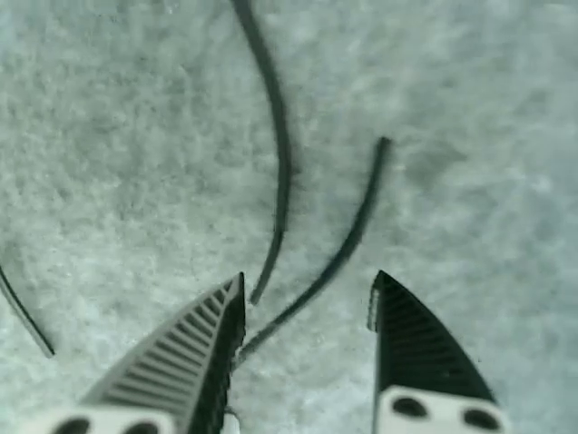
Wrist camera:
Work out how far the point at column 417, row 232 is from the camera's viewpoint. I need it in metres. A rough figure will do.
0.14m
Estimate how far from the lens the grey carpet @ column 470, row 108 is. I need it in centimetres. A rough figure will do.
13cm
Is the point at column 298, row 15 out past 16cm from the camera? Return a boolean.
false
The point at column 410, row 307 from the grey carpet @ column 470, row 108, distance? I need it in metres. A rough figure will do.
0.07m
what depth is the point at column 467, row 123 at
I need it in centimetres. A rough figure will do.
13cm
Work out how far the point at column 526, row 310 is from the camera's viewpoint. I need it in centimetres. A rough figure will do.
15cm
